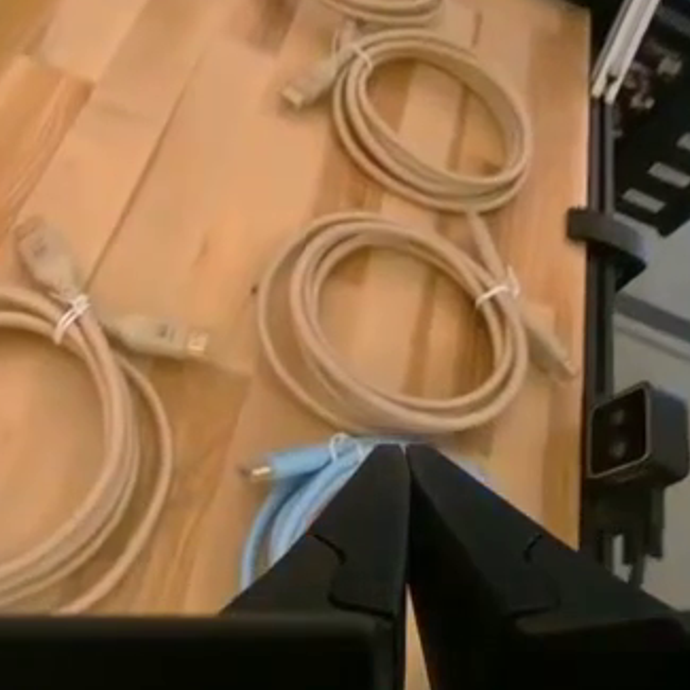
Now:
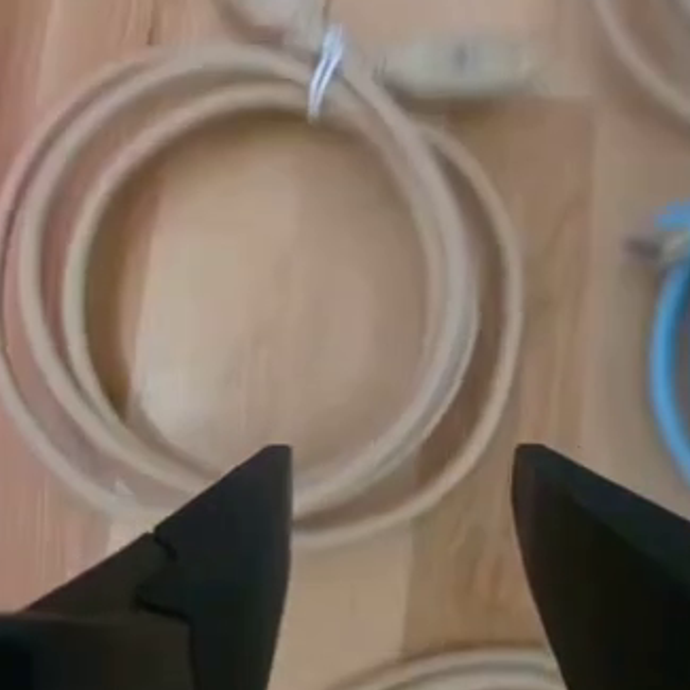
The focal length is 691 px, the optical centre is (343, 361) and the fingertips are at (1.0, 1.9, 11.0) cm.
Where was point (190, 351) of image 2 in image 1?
out of view
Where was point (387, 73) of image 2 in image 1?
[112, 328]
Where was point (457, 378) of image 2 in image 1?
[105, 531]
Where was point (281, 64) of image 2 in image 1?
[44, 306]
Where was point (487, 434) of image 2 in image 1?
[115, 578]
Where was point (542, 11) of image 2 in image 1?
[227, 319]
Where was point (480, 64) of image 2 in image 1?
[173, 339]
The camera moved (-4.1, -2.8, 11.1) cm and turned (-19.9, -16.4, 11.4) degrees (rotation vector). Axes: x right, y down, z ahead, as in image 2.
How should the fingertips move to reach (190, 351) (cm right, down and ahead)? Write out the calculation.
Same point in image 1: out of view, so can't triangulate
Depth by eye ≈ 20.7 cm
Right of the camera = (x − centre x) × depth / focal length = (190 − 343) × 20.7 / 691 = -4.6 cm
Down from the camera = (y − centre y) × depth / focal length = (351 − 361) × 20.7 / 691 = -0.3 cm
From the fingertips = (right, down, depth) − fingertips = (-4.6, -0.3, 20.7) − (1.0, 1.9, 11.0) = (-5.6, -2.2, 9.7) cm
Between the fingers? no
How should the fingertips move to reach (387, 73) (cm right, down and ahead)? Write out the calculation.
Same point in image 1: (112, 328)
Lens distortion: small
Corrected for the turn = (112, 328) rotated by (19.9, 16.4, -11.4) degrees = (284, 111)
Shift in x = 284 − 387 = -103 px
Pixels from centre = 284 − 343 = -59 px
Depth = (focal length × move right − pixels from centre × move ahead) / shift = (691 × (-4.1) − (-59) × 11.1) / (-103) = (-2833.1 − (-654.9)) / (-103) = -2178.2 / (-103) = 21.1 cm
Right of the camera = (x − centre x) × depth / focal length = (387 − 343) × 21.1 / 691 = 1.3 cm
Down from the camera = (y − centre y) × depth / focal length = (73 − 361) × 21.1 / 691 = -8.8 cm
From the fingertips = (right, down, depth) − fingertips = (1.3, -8.8, 21.1) − (1.0, 1.9, 11.0) = (0.3, -10.7, 10.1) cm
Between the fingers? no
